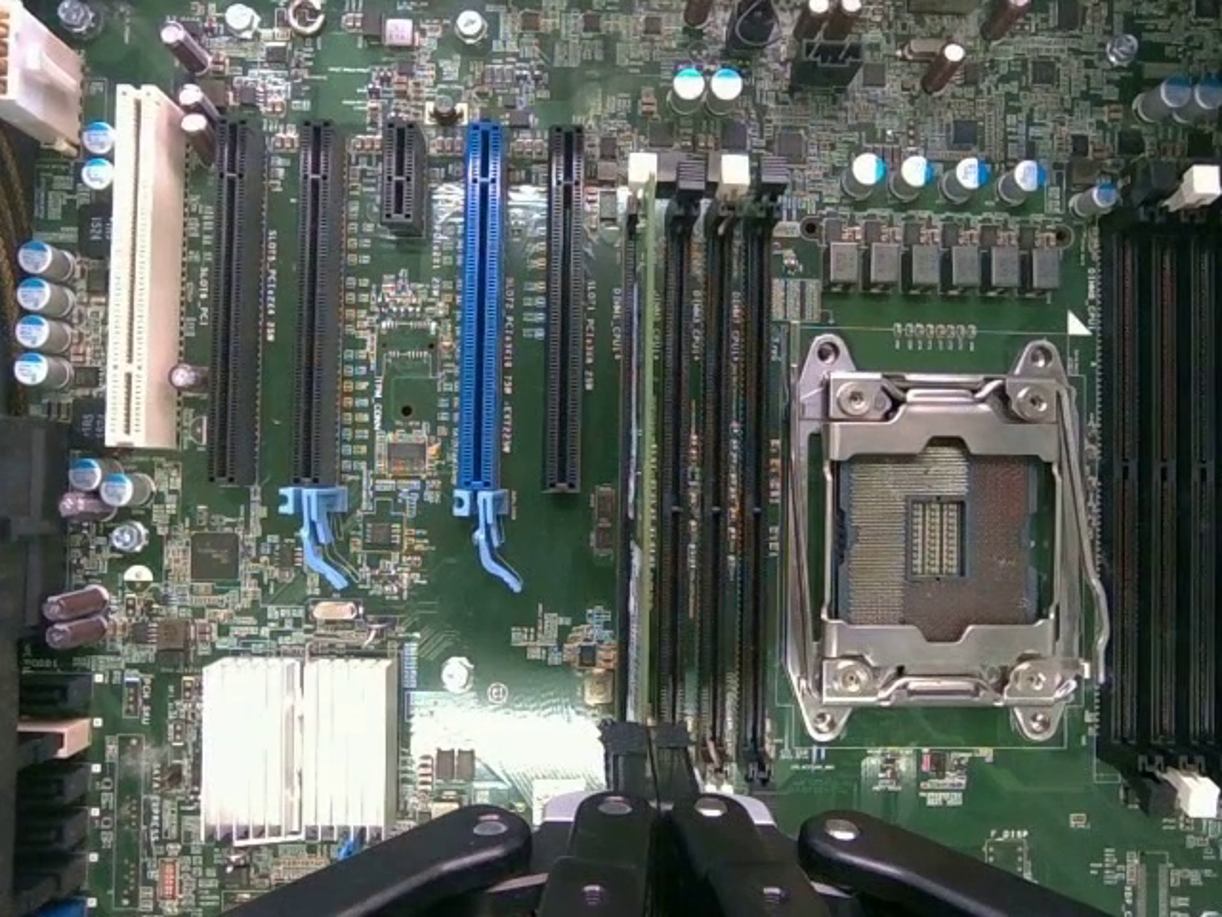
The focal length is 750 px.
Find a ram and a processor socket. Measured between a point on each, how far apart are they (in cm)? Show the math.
Ram: pixel (648, 459), depth ~ 18.2 cm
Processor socket: pixel (948, 535), depth ~ 19.2 cm
Gap across the image ~ 8.0 cm
Depth gap = 19.2 - 18.2 = 1.0 cm
Total distance = sqrt(gap across the image**2 + depth gap**2) = sqrt(8.0**2 + 1.0**2) = 8.1 cm
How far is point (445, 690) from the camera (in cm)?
19.0
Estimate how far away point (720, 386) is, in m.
0.191
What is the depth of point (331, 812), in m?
0.180
